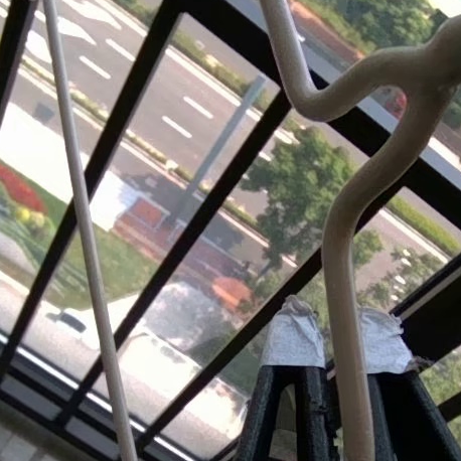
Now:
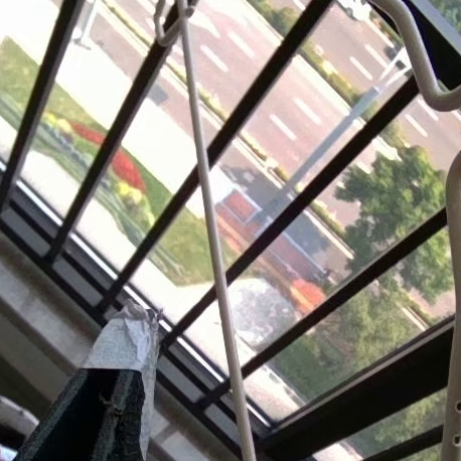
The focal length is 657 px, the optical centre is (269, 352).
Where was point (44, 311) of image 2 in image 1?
out of view
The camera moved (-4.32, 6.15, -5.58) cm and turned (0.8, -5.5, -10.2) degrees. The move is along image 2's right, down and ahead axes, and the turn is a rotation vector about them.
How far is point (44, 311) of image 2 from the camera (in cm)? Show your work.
Match in image 1: out of view, so can't triangulate
Depth by eye ~ 108.0 cm
